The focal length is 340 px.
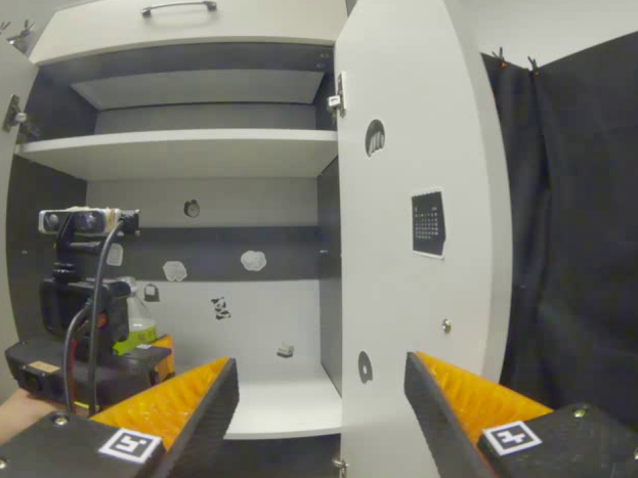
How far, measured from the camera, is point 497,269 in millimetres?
139

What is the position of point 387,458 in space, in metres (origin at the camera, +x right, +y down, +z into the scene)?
(0.067, 0.244, 0.249)

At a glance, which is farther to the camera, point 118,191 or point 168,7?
point 118,191

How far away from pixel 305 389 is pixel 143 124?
27.02 inches

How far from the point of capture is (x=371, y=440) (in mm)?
290

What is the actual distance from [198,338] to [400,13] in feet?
2.266

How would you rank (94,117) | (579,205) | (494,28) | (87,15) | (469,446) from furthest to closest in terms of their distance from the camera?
(494,28)
(579,205)
(94,117)
(87,15)
(469,446)

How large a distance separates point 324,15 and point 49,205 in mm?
556

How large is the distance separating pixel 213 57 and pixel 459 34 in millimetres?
399

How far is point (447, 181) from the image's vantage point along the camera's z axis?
17.1 centimetres

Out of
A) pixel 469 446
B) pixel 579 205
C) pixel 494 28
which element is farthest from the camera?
pixel 494 28

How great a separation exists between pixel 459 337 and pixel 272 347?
1.861 ft

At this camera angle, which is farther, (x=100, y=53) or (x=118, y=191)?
(x=118, y=191)

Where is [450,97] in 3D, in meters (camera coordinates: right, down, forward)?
(0.074, -0.088, 0.157)

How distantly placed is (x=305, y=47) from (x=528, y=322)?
110.7 cm

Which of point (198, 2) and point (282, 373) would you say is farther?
point (282, 373)

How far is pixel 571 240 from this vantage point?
0.835 metres

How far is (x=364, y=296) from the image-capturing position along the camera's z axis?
317 millimetres

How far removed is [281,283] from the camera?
664mm

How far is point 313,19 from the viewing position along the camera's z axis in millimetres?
382

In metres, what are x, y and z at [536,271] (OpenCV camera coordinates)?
(0.708, 0.130, 0.901)

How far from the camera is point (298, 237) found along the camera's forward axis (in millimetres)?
670

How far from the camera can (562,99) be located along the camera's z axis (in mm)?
820
